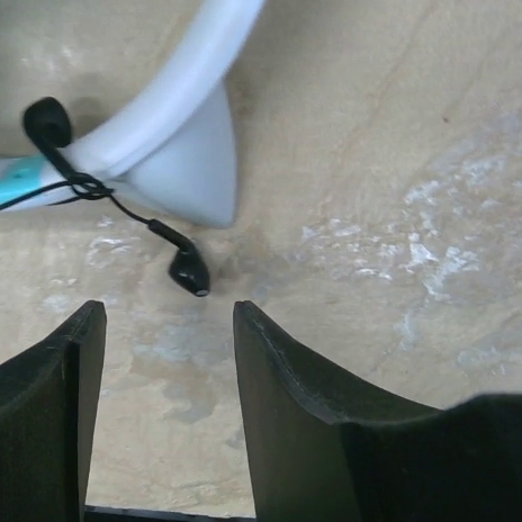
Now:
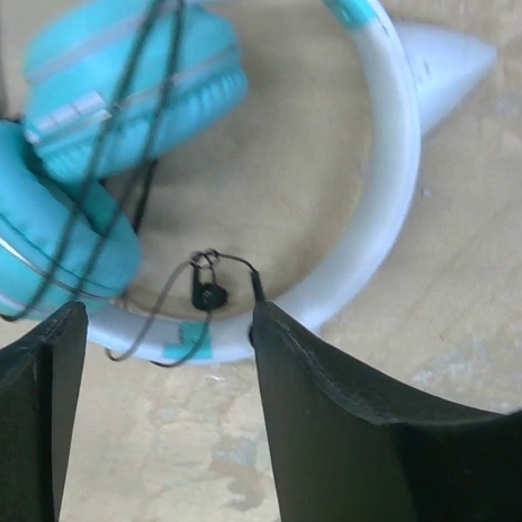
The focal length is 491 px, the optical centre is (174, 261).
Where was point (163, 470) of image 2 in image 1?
hidden
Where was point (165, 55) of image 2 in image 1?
out of view
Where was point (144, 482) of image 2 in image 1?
hidden
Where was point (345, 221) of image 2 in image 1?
out of view
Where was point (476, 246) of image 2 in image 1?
out of view
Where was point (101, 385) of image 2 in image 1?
out of view
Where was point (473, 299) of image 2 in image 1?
[494, 41]
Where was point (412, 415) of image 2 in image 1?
on the gripper
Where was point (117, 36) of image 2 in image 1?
out of view
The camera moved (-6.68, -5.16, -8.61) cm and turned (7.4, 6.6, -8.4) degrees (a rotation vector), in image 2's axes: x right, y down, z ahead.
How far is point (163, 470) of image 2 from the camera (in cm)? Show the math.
Match in image 1: hidden, so can't triangulate
Depth: about 27.5 cm
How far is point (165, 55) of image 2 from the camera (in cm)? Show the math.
Match in image 1: out of view, so can't triangulate
Depth: about 15.6 cm
